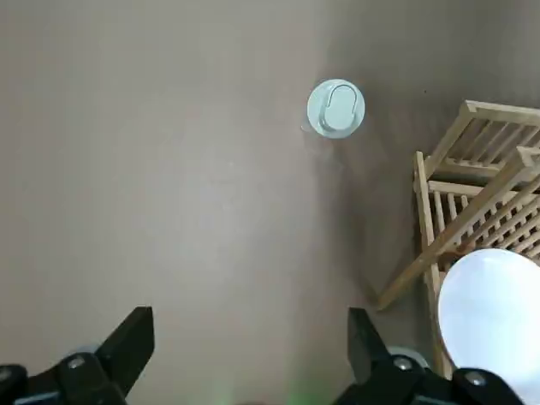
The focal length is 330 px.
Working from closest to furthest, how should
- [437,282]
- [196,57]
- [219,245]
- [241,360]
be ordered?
[437,282], [196,57], [219,245], [241,360]

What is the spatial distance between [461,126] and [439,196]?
12.2 centimetres

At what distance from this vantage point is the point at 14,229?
62.7 cm

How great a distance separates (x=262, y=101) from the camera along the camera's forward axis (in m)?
0.566

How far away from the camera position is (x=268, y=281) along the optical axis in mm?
631

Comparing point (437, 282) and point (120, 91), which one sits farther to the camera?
point (120, 91)

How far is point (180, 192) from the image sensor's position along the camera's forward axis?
1.978ft

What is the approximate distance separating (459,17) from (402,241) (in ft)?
1.249

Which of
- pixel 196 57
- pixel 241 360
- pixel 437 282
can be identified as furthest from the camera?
pixel 241 360

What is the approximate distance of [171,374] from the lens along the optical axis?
676 mm

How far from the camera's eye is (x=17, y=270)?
2.103ft

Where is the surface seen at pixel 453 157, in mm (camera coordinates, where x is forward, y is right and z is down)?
(534, 296, -73)

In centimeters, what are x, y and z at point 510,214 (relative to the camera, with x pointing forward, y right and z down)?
(42.1, 30.8, 1.5)

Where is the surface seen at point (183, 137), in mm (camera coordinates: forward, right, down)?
(583, -151, -114)

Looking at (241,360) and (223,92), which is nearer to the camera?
(223,92)

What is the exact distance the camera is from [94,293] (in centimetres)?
64.7

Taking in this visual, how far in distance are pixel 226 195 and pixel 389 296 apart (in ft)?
1.115

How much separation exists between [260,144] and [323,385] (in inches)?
19.73

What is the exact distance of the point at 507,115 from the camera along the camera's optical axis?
44.2 cm

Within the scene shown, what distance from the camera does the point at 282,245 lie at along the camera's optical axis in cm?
61.6

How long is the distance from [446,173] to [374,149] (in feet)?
0.409

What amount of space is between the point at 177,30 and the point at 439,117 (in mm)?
462
